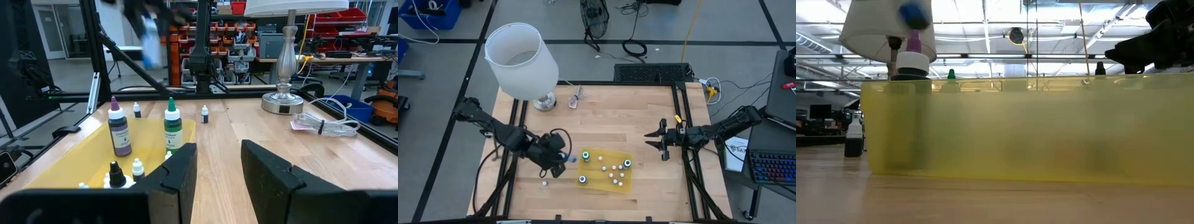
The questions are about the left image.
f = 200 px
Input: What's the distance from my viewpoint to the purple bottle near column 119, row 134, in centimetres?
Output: Maybe 38.3cm.
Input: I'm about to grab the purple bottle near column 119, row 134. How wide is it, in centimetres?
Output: I'd estimate 3.5cm.
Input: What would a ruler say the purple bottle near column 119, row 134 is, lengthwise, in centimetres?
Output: I'd guess 11.9cm.
